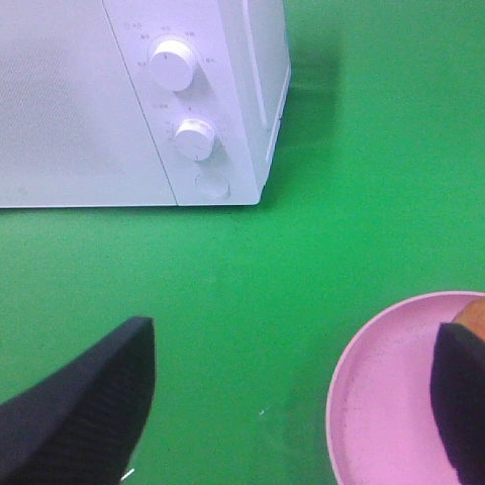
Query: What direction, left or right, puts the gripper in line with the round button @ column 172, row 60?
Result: Left
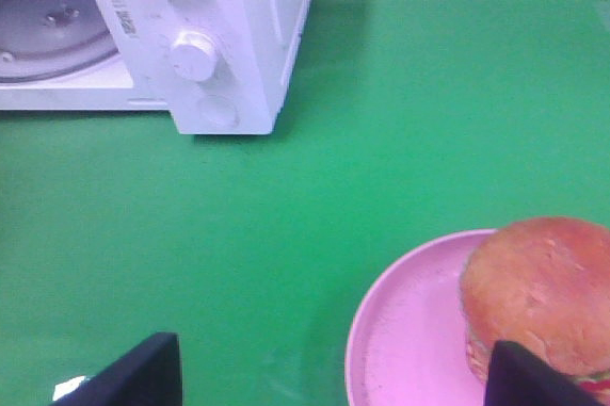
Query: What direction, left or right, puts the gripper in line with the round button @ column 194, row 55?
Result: Left
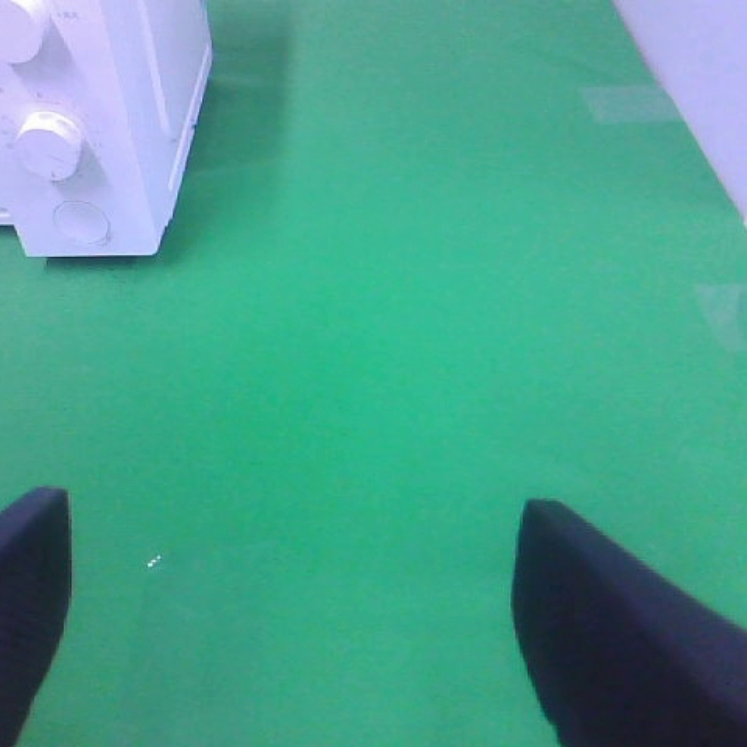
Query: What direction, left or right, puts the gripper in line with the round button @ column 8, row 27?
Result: Left
